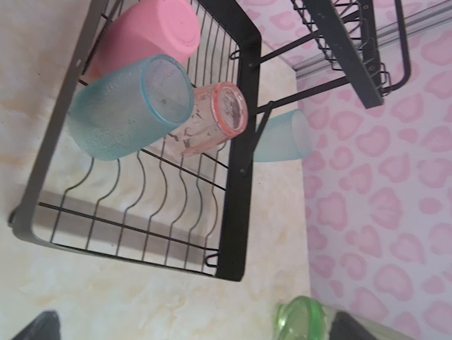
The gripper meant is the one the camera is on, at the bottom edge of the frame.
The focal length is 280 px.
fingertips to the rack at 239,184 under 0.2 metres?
Nope
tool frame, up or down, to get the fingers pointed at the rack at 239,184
Down
